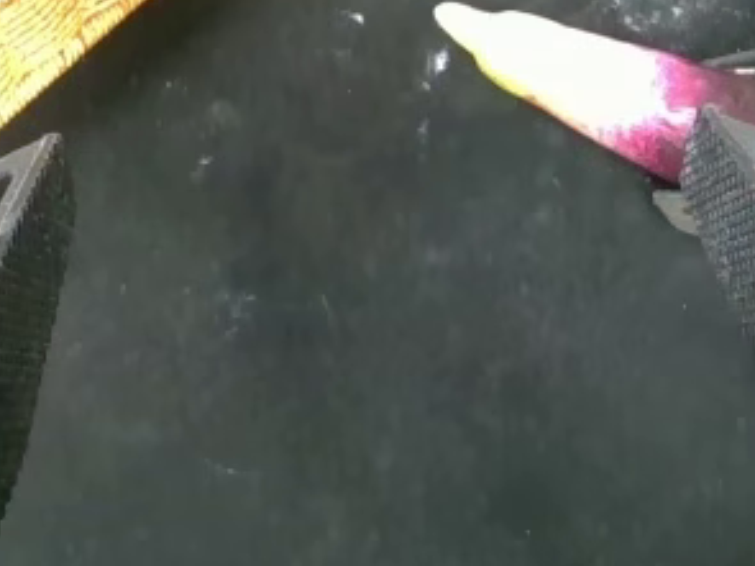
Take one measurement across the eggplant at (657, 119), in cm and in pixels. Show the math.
True size: about 3.9 cm
Edges: (644, 167), (675, 56)
Size in the image = sqrt((675 - 644)^2 + (167 - 56)^2) = 115 px
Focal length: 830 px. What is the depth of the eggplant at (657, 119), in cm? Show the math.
Distance from the camera = focal length * true size / size in the image = 830 * 3.9 / 115 = 28.1 cm
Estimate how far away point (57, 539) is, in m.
0.269
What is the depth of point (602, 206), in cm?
29.7
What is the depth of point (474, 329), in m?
0.286
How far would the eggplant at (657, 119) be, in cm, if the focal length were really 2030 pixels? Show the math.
Distance from the camera = focal length * true size / size in the image = 2030 * 3.9 / 115 = 68.8 cm
